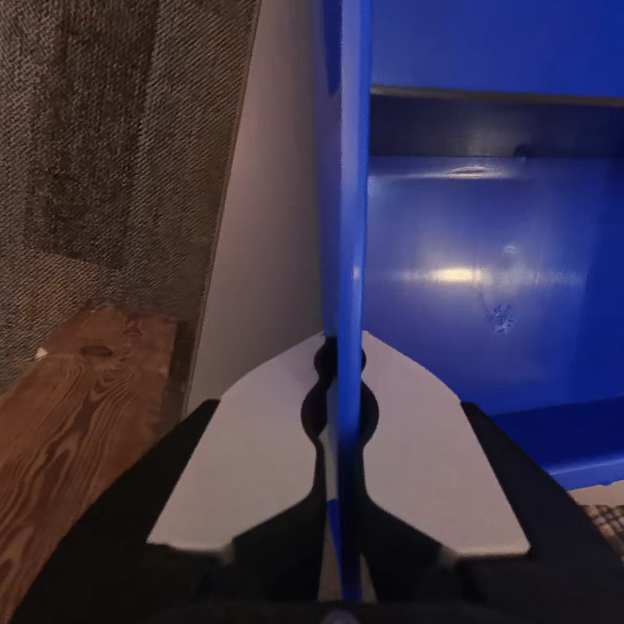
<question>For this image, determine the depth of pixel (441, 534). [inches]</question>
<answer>Approximately 2.3 in</answer>
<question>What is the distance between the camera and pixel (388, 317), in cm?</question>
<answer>Approximately 18.7 cm</answer>
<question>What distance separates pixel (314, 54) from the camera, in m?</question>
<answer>Approximately 0.163 m</answer>
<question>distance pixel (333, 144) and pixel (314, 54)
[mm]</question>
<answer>Approximately 87 mm</answer>
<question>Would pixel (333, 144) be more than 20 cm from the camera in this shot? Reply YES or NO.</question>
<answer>NO</answer>
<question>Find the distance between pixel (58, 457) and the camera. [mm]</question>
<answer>Approximately 400 mm</answer>
